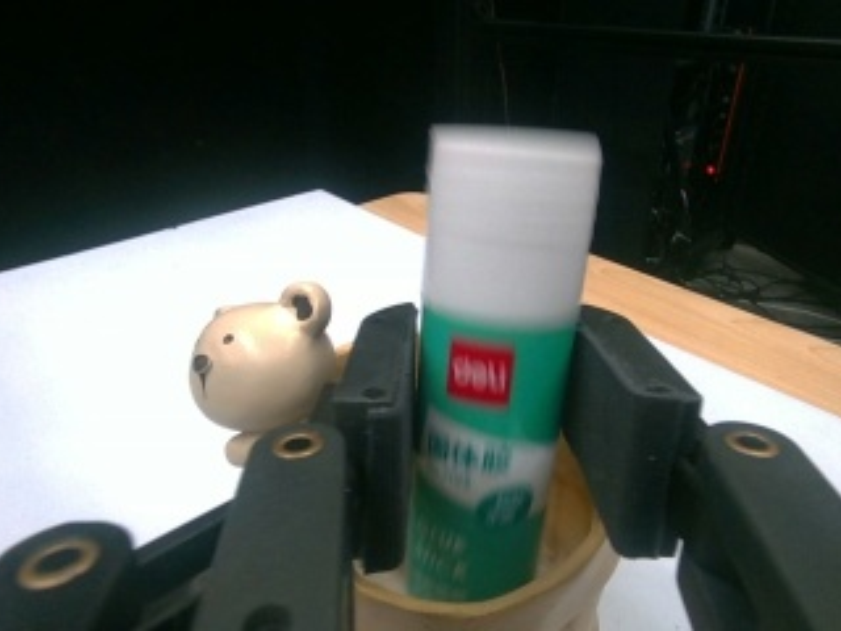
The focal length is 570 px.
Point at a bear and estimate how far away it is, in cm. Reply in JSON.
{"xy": [261, 369], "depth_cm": 9.9}
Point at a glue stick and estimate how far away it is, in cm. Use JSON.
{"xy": [511, 177], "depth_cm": 7.7}
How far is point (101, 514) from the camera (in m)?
0.19
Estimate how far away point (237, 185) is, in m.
1.10
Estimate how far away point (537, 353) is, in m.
0.08
